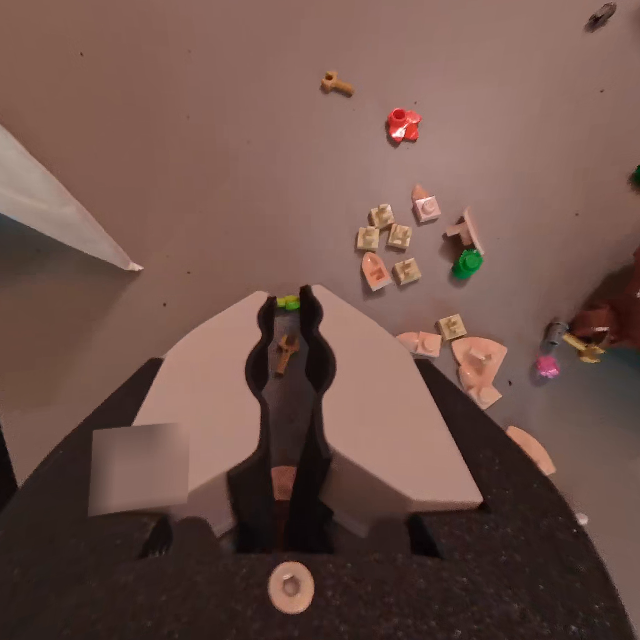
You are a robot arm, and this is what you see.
Q: What's the depth of the green round stud near column 466, row 264 in this frame? Round it.
A: 14 centimetres
Q: Measure the green round stud near column 466, row 264 to the spot at pixel column 118, row 76, straight line. Round it.
A: 17 centimetres
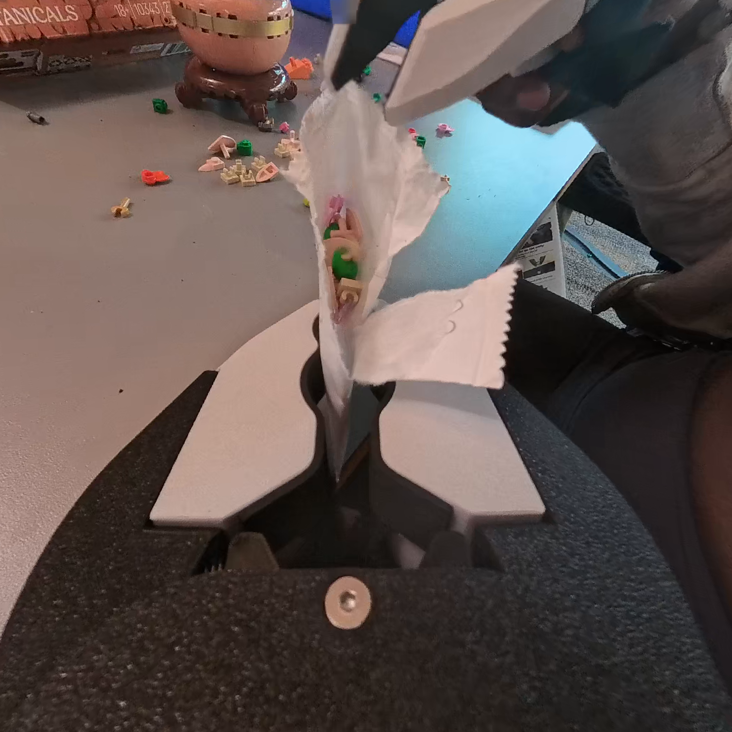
Q: What's the depth of the spot at pixel column 456, row 341 in this frame? Round it.
A: 8 centimetres
Q: Measure the brick-built flower pot near column 233, row 27 to the product box near column 35, row 17, straight line. Round it.
A: 13 centimetres
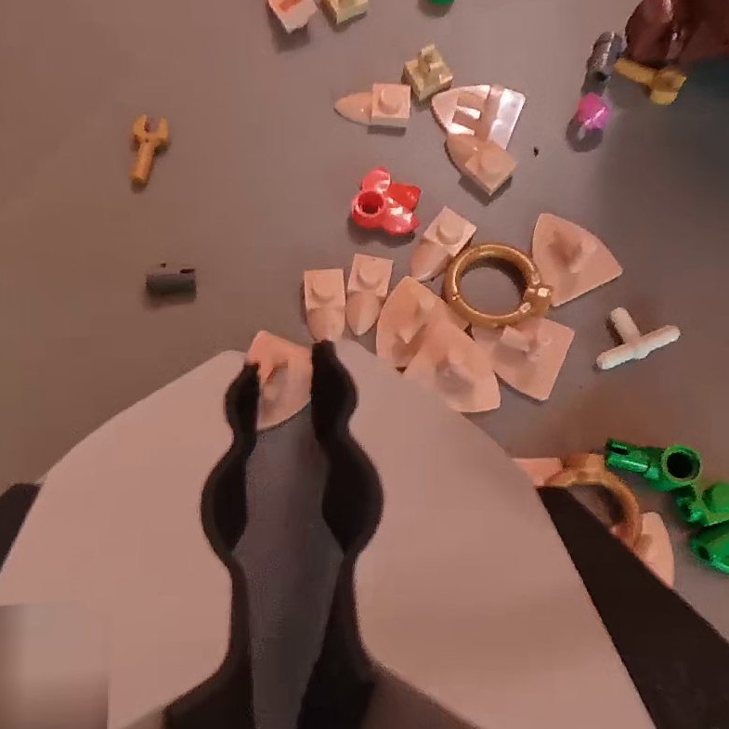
Q: What's the depth of the spot at pixel column 480, row 31 in this frame? Round it.
A: 18 centimetres
Q: Measure the spot at pixel column 706, row 510 to the spot at pixel column 202, row 480, straight line. Round it.
A: 9 centimetres
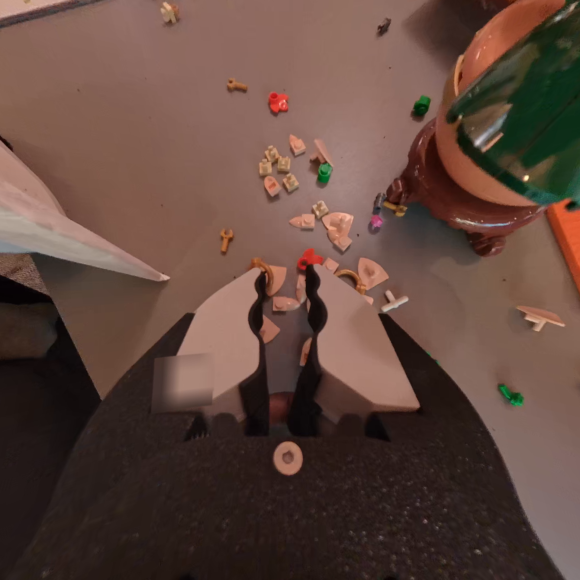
Q: What's the depth of the grey table near column 125, row 141 in this frame? Round it.
A: 17 centimetres
Q: Measure the spot at pixel column 66, row 60 to the spot at pixel column 7, row 93, straight line. Round it.
A: 5 centimetres
